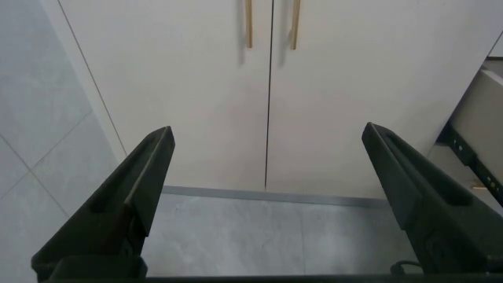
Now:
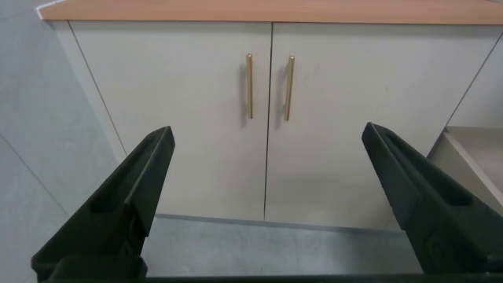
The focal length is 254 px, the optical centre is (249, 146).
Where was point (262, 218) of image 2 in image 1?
[264, 189]
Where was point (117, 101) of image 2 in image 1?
[93, 35]
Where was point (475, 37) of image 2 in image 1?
out of view
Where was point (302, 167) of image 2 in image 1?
[309, 119]
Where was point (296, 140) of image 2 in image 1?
[304, 81]
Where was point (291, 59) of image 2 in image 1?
out of view
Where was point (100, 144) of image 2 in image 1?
[76, 91]
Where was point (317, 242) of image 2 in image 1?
[325, 217]
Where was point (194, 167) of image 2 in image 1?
[185, 122]
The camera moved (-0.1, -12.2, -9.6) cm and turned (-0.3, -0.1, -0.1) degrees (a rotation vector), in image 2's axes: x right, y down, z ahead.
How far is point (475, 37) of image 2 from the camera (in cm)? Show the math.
In image 1: out of view, so can't triangulate
Estimated depth: about 42.4 cm
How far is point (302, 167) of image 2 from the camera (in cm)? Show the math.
In image 1: (309, 119)
Lens distortion: small
Without the rotation = (309, 119) rotated by (0.3, 0.1, 0.1) degrees = (310, 118)
Parallax in y = 118 - 167 = -49 px
Pixels from centre = 118 - 146 = -28 px
Depth = (focal length * move down - pixels from centre * move ahead) / parallax = (254 * (-12.2) - (-28) * (-9.6)) / (-49) = (-3098.8 - 268.8) / (-49) = -3367.6 / (-49) = 68.7 cm
